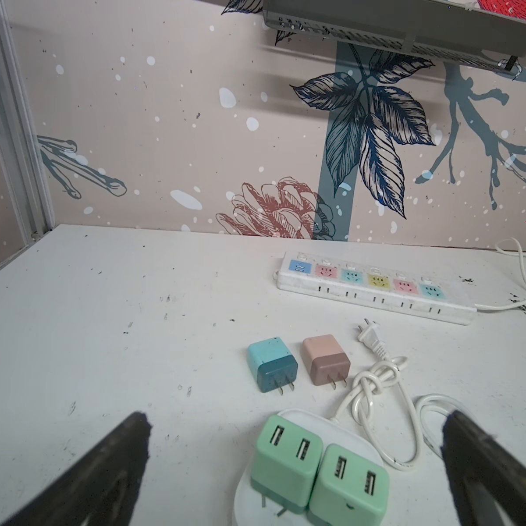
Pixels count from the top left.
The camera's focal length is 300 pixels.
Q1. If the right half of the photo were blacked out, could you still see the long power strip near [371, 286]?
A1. No

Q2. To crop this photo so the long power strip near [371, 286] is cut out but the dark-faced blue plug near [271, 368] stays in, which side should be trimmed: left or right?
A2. Right

